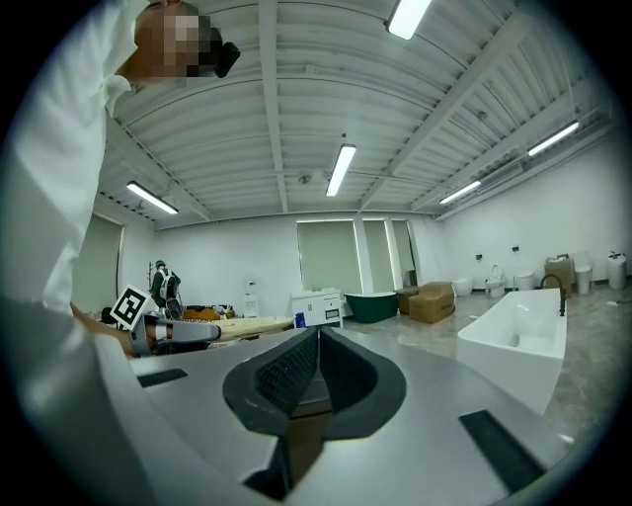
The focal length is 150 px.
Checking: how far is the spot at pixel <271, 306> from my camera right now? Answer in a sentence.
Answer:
I'd say 3.25 metres.
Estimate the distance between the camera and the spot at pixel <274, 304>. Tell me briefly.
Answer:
About 3.27 metres.
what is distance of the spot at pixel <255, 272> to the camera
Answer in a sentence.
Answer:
It's 3.31 metres away.
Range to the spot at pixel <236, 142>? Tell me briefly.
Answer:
1.55 metres or so.
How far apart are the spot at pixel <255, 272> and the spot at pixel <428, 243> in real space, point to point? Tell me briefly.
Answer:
5.01 metres or so.
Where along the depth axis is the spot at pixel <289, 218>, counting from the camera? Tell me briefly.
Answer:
Close to 3.67 metres.
